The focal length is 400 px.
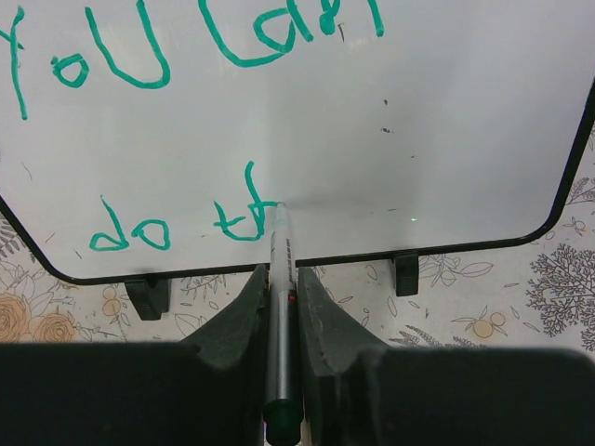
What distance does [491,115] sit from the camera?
187 mm

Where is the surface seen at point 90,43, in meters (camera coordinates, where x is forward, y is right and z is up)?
(0.163, -0.085, 0.074)

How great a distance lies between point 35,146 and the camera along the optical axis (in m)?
0.19

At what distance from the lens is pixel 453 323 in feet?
0.81

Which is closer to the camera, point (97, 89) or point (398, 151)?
point (97, 89)

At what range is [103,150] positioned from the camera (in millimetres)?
194

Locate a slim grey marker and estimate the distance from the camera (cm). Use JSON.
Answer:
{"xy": [279, 269], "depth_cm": 14.5}

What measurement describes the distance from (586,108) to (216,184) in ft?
0.58

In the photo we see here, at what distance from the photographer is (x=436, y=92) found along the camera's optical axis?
0.18 m

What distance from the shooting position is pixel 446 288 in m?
0.25

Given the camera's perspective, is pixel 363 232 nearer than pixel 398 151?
No

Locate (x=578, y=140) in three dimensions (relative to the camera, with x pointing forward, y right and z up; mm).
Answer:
(195, 135, 40)

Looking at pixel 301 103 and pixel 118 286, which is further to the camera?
pixel 118 286

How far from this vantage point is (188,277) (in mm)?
267

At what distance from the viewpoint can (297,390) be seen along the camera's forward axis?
9.0 centimetres

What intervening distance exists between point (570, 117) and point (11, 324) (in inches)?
13.96

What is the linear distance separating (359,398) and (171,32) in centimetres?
16.2

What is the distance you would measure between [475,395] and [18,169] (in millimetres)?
236
